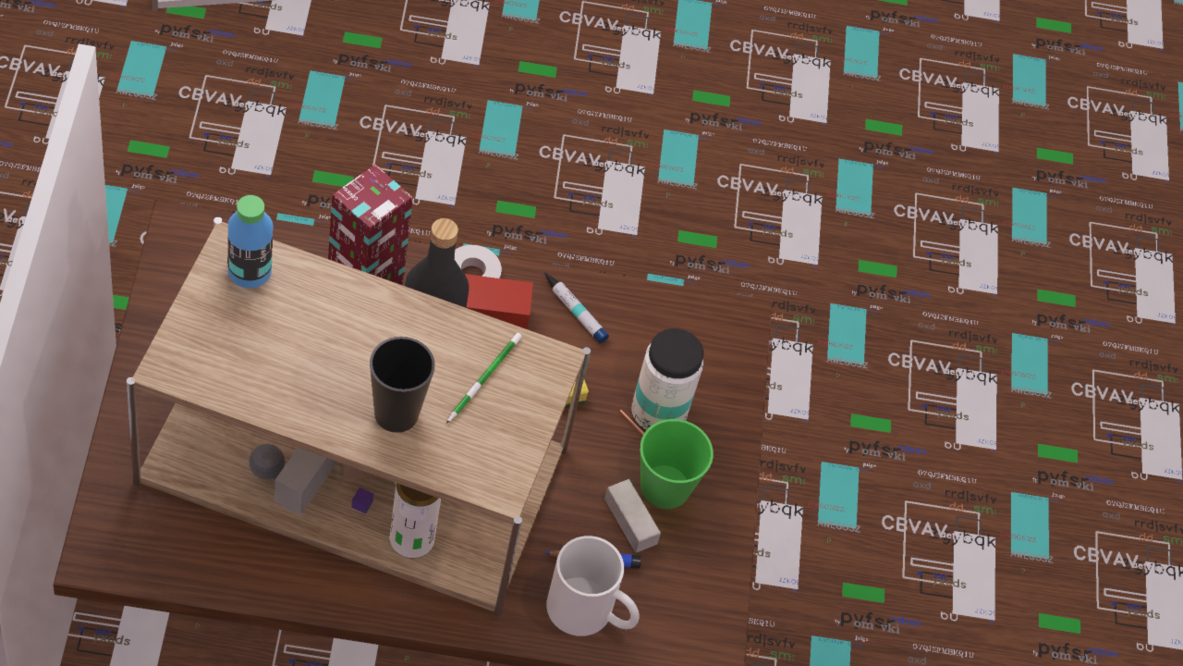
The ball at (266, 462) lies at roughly 2.7 m from the camera.
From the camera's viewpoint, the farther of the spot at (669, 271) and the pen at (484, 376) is the spot at (669, 271).
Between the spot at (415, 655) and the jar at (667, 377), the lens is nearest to the jar at (667, 377).
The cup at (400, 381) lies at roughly 2.6 m from the camera.
